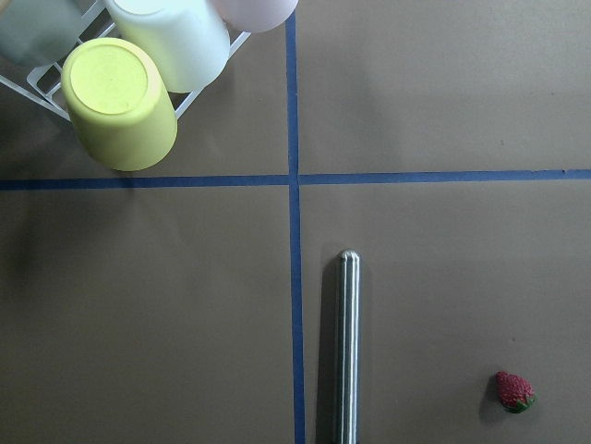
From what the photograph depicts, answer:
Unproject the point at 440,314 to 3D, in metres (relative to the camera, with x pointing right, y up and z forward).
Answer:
(0.138, -0.085, 0.408)

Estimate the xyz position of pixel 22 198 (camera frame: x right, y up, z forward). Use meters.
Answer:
(-0.258, 0.025, 0.405)

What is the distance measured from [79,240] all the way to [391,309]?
30.1 cm

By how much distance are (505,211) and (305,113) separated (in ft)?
0.71

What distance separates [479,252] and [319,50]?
0.25 m

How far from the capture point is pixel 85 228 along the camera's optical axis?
0.41 meters

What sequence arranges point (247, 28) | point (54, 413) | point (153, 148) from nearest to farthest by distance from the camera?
point (153, 148) < point (247, 28) < point (54, 413)

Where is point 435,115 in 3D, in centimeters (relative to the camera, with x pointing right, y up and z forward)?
(13.6, 10.6, 41.8)

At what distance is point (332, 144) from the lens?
1.359ft

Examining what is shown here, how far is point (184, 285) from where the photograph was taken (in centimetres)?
40.4

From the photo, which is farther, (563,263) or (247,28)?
(563,263)

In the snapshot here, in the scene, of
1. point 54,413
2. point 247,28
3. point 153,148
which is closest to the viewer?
point 153,148

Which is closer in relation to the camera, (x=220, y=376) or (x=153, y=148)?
(x=153, y=148)

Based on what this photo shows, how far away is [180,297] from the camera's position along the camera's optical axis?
1.323 ft

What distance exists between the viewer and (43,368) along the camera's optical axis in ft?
1.30

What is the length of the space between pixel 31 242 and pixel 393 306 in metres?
0.35

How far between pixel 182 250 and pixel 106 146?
144mm

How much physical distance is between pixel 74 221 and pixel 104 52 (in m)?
0.20

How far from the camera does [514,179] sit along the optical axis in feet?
1.37

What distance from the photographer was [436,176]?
0.41 m

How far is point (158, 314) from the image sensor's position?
1.319ft

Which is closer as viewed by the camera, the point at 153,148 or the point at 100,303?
the point at 153,148

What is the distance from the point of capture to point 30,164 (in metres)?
0.41
